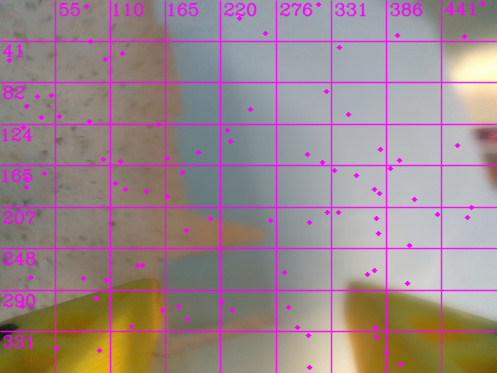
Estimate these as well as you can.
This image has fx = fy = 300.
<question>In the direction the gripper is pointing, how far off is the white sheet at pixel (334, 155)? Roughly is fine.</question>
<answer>0.14 meters</answer>
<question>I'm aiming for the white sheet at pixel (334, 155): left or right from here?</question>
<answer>right</answer>
